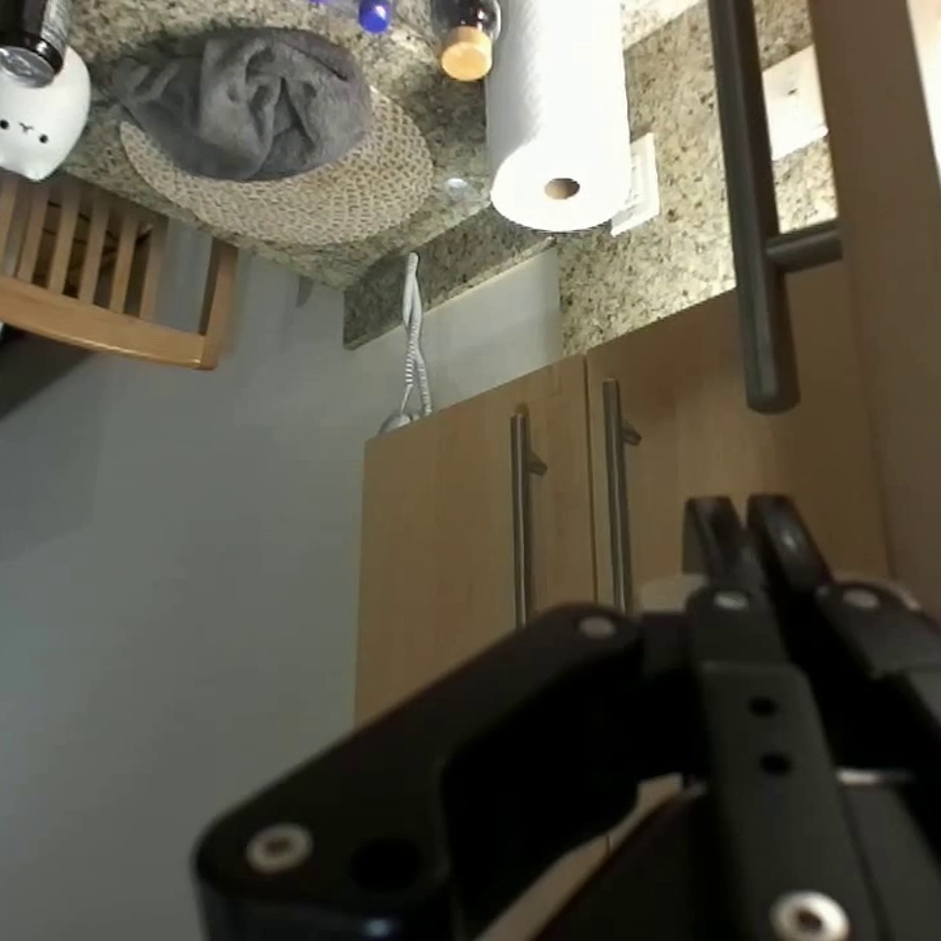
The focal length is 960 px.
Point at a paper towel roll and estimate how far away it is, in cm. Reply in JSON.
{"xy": [556, 99], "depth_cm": 97.6}
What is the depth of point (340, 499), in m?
1.473
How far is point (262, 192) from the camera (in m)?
1.255
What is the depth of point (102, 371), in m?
2.181
